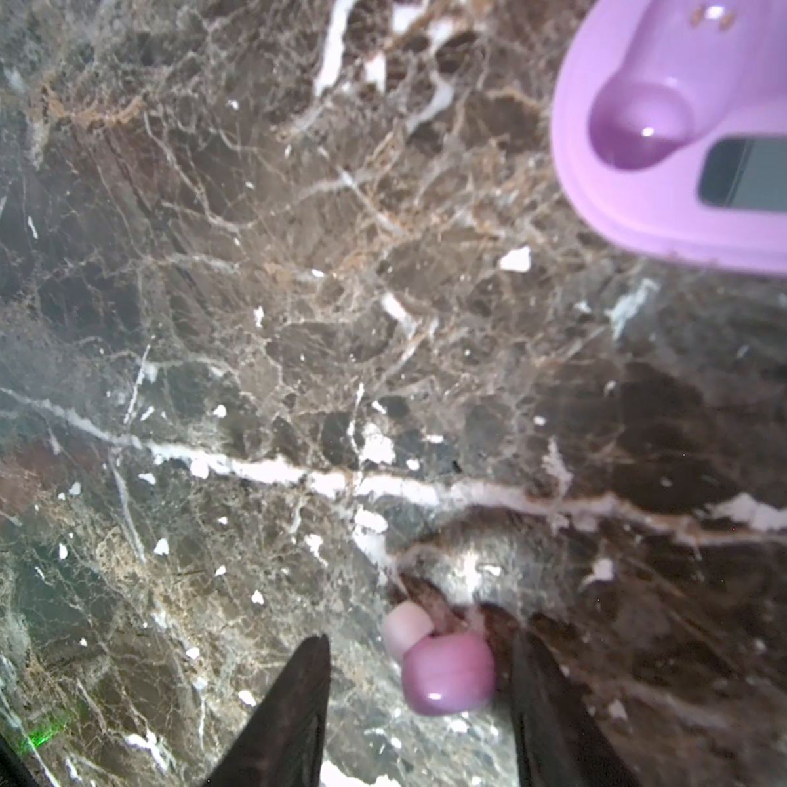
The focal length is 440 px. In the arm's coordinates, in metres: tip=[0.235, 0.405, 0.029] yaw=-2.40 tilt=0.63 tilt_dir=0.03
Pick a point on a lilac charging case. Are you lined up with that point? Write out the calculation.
Lilac charging case: at (786, 138)
Where the gripper would land if lowered vertically: (420, 652)
Gap right in the image ≈ 0.057 m
Gap up in the image ≈ 0.085 m
Image right, in the arm's axes = (cos(yaw), sin(yaw)) = (cos(-2.40), sin(-2.40)) = (-0.737, -0.675)
Image up, in the arm's axes = (-sin(yaw), cos(yaw)) = (0.675, -0.737)
Move = gap right · image right + gap up · image up = 0.057 · (-0.737, -0.675) + 0.085 · (0.675, -0.737) = (0.015, -0.101) m
New position = tip + move = (0.235, 0.405) + (0.015, -0.101) = (0.250, 0.304) m
Distance to move = √(0.015² + (-0.101)²) = 0.102 m
Lined up (within 0.02 m)? 0.102 ≥ 0.02, so no
